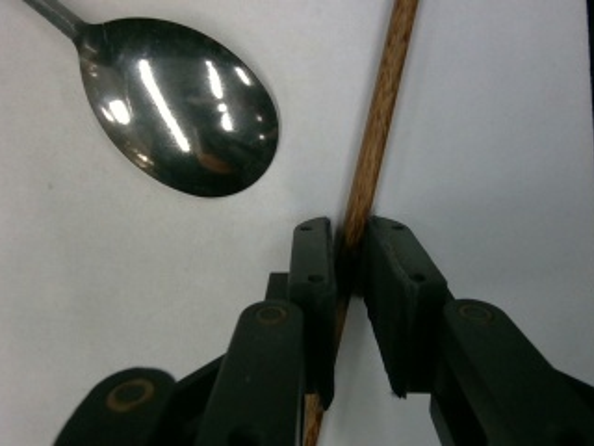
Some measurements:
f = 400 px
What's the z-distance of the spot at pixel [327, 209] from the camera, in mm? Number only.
105
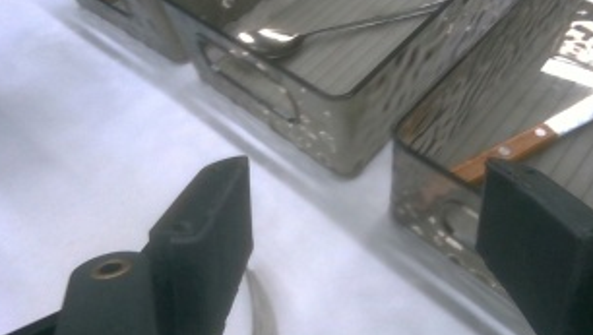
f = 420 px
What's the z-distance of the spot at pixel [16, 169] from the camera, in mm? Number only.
299
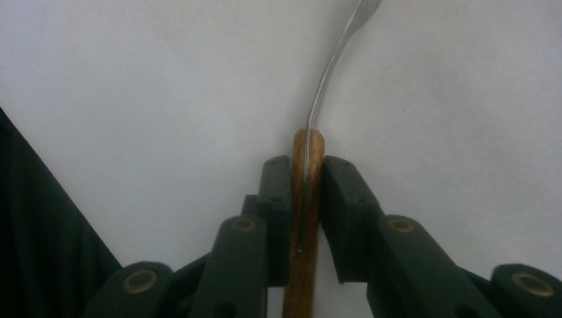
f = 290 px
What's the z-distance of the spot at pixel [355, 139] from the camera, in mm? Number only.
113
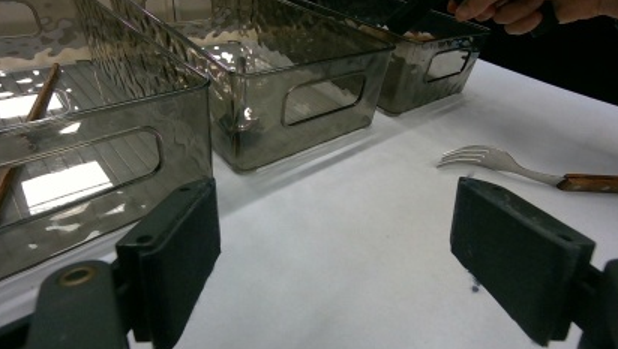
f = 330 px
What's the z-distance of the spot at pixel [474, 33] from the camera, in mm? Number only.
376
